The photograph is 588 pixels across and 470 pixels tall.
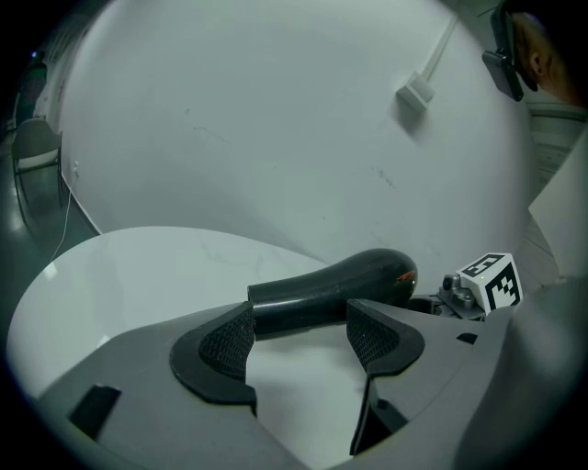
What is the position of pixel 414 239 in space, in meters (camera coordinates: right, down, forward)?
(0.409, 0.014, 0.403)

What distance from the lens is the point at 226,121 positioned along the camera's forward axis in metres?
0.268

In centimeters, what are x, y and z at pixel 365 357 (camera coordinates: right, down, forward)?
(4.2, 7.7, 6.5)

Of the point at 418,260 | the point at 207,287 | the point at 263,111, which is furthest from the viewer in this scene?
the point at 418,260

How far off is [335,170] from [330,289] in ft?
1.024

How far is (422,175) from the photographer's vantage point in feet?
1.024

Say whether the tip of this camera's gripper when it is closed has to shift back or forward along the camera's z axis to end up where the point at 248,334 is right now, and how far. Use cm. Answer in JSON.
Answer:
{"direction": "back", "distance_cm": 3.1}

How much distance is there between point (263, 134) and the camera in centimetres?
28.7

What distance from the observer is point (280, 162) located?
12.54 inches

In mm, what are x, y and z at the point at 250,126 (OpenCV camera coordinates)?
(-116, -267, 277)

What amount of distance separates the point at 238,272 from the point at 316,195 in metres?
0.263

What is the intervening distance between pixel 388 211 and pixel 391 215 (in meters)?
0.020

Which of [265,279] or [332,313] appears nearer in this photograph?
[332,313]

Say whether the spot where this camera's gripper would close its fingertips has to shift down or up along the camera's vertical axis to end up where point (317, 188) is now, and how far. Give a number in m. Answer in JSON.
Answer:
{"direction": "up", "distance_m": 0.174}

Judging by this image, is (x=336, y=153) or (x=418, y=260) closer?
(x=336, y=153)

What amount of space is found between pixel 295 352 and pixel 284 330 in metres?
0.145

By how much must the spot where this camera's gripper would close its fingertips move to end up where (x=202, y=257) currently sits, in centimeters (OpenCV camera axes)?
(-18.9, -1.1, 12.2)

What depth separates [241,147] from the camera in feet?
0.981

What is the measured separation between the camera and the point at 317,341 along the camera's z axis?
21.4 cm

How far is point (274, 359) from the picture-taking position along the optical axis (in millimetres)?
158

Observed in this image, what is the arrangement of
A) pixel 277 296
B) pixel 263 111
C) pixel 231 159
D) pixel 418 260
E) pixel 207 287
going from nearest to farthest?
pixel 277 296
pixel 207 287
pixel 263 111
pixel 231 159
pixel 418 260

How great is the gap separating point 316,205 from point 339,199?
0.064 meters

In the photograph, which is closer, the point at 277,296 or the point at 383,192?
the point at 277,296

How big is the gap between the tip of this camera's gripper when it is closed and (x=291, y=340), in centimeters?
14.7

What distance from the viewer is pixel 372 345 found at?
60 millimetres

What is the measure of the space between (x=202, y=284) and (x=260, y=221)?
23.0cm

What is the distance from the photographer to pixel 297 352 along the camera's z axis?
18.3cm
